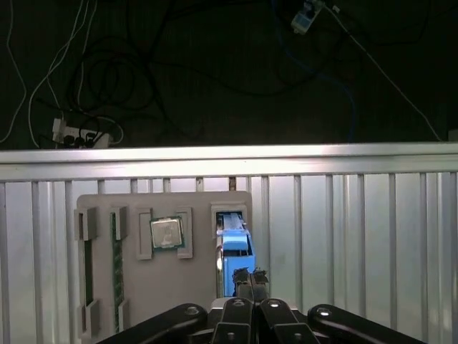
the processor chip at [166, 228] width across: 35 mm
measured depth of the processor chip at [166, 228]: 321 mm
